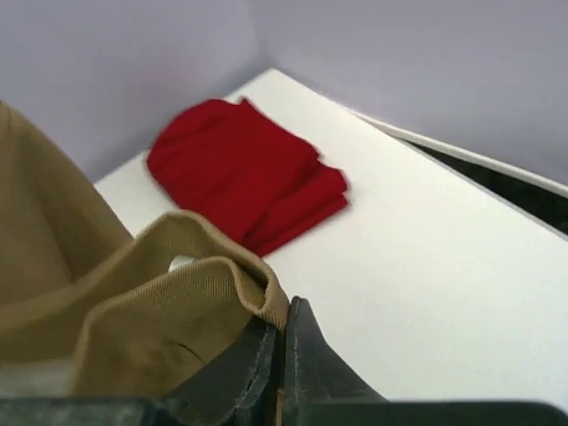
Q: Which has the lower depth value, the point at (432, 6) or the cloth located at (280, 313)?
A: Going with the cloth located at (280, 313).
Q: Range to the point at (80, 45)? Roughly is fine.
A: The point at (80, 45) sits about 744 millimeters away.
Q: For this image, determine the depth of the point at (224, 126). Roughly is fine.
A: About 811 millimeters.
Q: I'd like to know the distance between the point at (557, 57) and the cloth located at (280, 313). Roughly is fine.
A: Looks like 538 millimeters.
Q: What distance separates the point at (168, 173) from the camera? Roughly is fine.
A: 780 millimeters, roughly.
Q: So which is further, the point at (158, 122) or the point at (557, 57)?
A: The point at (158, 122) is farther.
